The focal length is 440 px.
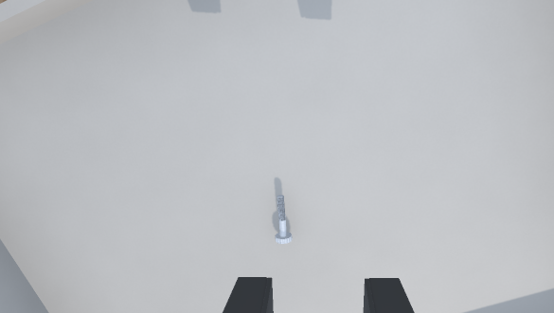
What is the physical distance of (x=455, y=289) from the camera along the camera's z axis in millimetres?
188

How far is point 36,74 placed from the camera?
184 mm

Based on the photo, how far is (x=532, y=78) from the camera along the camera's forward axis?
157 millimetres

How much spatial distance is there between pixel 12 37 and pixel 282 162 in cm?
11.7

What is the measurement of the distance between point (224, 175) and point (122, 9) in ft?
0.246

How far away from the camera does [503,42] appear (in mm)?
155

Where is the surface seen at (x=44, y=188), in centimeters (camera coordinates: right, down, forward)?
(-10.2, 1.4, 20.0)

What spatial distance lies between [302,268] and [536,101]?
0.117 m

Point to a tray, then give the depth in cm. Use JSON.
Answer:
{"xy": [326, 98], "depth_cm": 17.0}

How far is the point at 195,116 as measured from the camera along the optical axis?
0.590 ft

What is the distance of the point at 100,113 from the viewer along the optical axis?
18.5 cm

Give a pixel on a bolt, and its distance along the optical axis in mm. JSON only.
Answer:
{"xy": [282, 233], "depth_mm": 185}

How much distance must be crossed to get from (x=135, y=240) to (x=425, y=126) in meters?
0.136

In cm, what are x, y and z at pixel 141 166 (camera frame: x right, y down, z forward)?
(-5.7, 0.4, 19.0)

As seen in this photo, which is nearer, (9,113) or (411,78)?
(411,78)

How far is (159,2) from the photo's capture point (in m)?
0.168

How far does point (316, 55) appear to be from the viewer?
166 mm
